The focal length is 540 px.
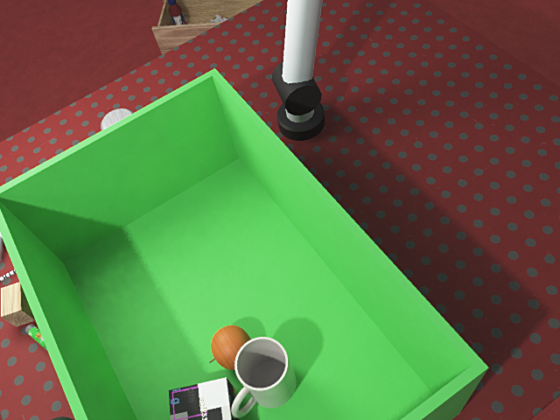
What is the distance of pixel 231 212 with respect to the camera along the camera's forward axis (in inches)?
38.81

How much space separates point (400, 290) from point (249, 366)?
10.87 inches

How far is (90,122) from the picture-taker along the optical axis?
1.167m

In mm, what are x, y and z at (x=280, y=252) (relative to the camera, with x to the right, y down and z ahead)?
(1, 73, 927)

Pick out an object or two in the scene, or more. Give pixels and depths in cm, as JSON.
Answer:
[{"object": "block", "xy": [15, 305], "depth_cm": 88.9}, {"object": "mug", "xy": [262, 373], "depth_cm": 81.4}]

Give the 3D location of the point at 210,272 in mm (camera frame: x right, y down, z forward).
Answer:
(-119, 107, 924)

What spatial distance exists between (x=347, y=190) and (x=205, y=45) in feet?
1.738

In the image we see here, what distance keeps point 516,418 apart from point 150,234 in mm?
658

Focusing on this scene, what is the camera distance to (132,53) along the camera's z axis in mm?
2676

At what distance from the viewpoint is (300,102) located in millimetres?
977

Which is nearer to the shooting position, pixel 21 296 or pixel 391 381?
pixel 391 381

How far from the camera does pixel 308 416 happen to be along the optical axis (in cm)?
77.6

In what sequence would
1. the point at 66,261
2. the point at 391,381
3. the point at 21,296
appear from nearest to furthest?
1. the point at 391,381
2. the point at 21,296
3. the point at 66,261

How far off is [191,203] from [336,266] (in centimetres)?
31.8

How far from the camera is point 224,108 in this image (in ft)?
3.023

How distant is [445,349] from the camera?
2.032 feet

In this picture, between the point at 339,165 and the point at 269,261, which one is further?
the point at 339,165

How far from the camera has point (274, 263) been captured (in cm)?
91.7
